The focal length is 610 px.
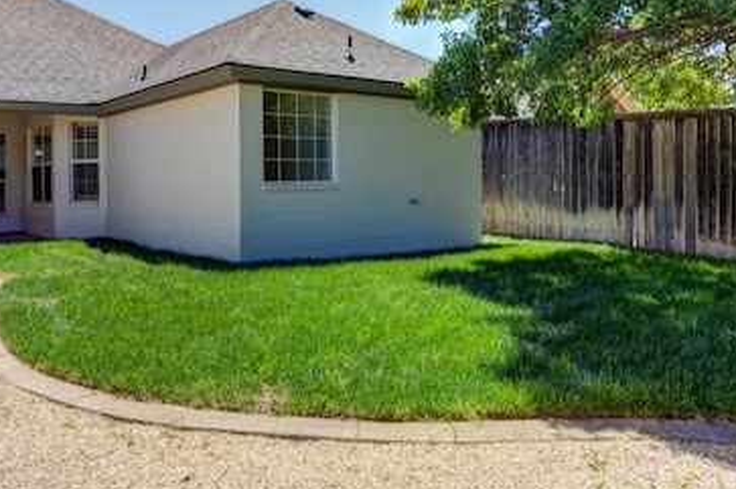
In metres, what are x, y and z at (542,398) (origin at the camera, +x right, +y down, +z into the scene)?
(1.06, 0.94, 4.07)

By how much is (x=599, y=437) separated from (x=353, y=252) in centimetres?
656

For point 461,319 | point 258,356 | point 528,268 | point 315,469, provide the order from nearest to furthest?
1. point 315,469
2. point 258,356
3. point 461,319
4. point 528,268

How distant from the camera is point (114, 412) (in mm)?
3724

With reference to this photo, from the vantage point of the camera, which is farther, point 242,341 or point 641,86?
point 641,86

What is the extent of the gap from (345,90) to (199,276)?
3949mm

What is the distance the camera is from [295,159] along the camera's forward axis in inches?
370

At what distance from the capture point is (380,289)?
7.07 metres

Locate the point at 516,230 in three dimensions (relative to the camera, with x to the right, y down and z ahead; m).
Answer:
(2.90, -0.34, 12.70)

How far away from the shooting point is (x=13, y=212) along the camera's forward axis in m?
13.4

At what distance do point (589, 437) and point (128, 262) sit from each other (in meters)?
6.97

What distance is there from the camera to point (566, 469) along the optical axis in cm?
335

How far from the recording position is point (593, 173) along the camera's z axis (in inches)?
445

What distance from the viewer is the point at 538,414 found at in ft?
13.1

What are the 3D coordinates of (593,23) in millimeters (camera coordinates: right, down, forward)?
(2226, -2238, 6219)

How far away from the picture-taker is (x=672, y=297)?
22.6 feet

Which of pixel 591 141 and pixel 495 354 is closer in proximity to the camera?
pixel 495 354

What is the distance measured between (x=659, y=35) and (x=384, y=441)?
5961 mm

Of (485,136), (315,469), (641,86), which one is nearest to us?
(315,469)

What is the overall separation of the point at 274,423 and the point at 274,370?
714 millimetres

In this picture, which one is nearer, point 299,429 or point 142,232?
point 299,429

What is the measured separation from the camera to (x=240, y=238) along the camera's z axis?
8.64 meters

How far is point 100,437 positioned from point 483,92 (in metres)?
6.43
